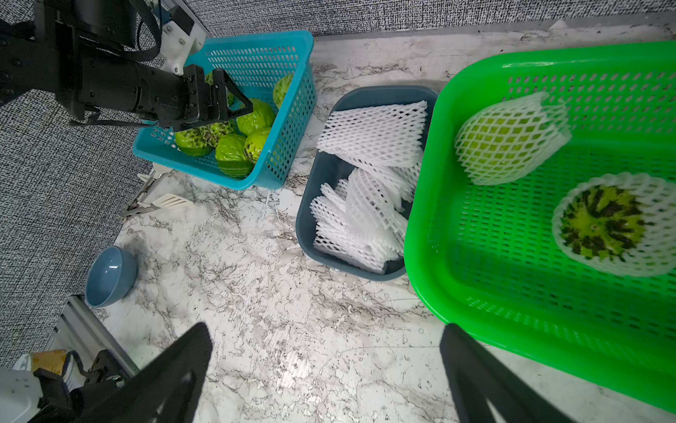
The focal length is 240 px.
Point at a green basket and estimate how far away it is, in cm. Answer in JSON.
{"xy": [420, 234], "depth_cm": 23.6}
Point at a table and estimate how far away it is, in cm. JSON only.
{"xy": [292, 311], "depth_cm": 36.6}
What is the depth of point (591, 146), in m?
0.275
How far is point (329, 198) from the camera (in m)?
0.338
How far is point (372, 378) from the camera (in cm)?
30.0
